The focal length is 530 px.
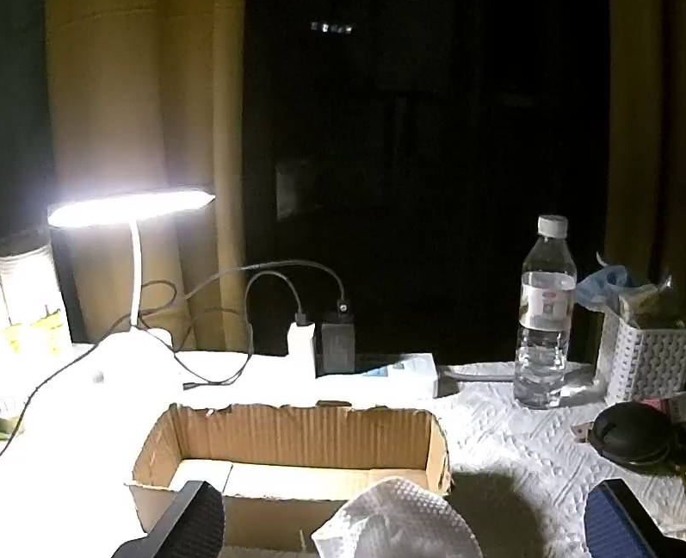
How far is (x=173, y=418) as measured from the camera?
0.492 m

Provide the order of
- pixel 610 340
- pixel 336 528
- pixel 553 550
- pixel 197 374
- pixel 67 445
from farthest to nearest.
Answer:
pixel 197 374 → pixel 610 340 → pixel 67 445 → pixel 553 550 → pixel 336 528

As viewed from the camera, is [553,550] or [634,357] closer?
[553,550]

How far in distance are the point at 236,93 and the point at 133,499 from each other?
0.556 meters

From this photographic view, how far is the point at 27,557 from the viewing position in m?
0.362

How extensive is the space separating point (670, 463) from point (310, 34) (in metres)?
0.845

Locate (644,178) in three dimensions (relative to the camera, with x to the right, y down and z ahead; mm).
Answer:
(626, -228, 979)

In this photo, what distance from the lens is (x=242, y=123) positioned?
775mm

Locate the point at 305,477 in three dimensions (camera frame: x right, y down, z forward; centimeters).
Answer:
(-3.8, 18.9, 48.4)

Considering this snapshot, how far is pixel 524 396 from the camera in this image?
1.946 feet

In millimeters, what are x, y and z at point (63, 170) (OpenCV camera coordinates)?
(-404, -164, 679)

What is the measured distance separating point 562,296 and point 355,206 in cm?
49.6

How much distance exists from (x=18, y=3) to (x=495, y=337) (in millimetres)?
1035

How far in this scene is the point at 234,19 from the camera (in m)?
0.669

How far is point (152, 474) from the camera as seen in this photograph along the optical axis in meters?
0.434

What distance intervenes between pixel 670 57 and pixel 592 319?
2.215 feet

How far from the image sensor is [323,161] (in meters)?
0.931

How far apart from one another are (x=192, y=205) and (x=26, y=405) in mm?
308

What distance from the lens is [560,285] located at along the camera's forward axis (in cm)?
54.0

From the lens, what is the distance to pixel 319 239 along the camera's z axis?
37.47 inches

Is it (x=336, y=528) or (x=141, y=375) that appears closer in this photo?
(x=336, y=528)

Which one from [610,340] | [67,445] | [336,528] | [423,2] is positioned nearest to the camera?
[336,528]
